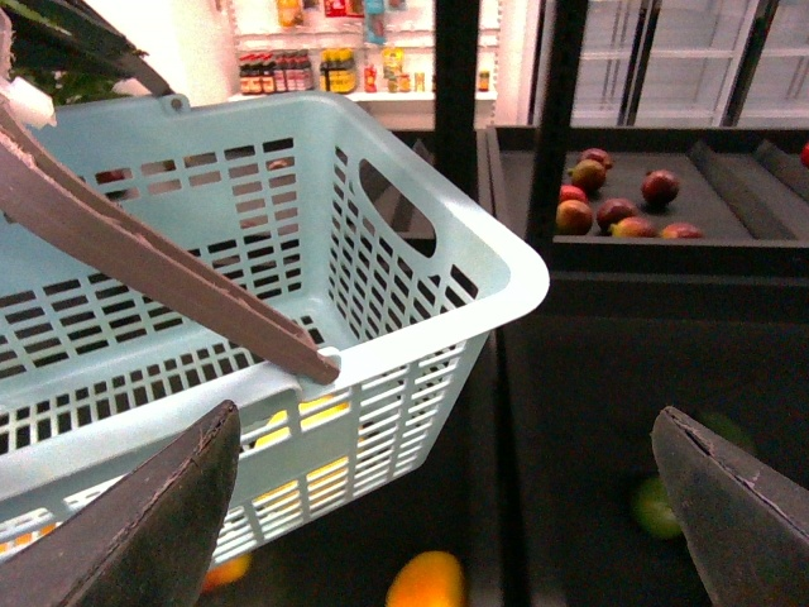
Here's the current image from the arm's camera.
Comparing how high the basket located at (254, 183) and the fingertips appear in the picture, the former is higher.
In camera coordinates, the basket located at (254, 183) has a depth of 42 centimetres.
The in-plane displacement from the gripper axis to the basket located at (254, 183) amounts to 14 centimetres left and 5 centimetres down.
